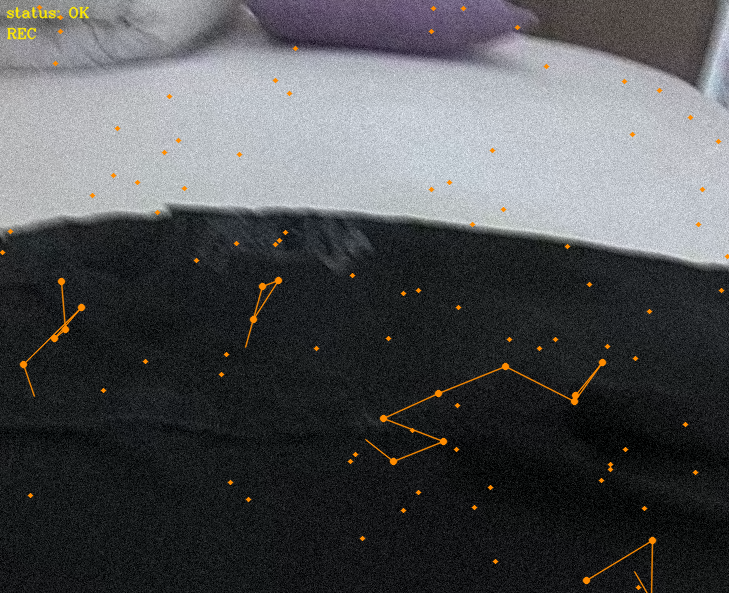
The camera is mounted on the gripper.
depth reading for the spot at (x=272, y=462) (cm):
26.3
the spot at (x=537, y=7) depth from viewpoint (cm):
304.9
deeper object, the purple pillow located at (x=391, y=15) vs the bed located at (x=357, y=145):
purple pillow
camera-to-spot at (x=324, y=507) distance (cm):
24.6
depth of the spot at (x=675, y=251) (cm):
53.7
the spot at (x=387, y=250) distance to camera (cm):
42.6
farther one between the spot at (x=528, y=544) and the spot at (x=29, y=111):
spot at (x=29, y=111)
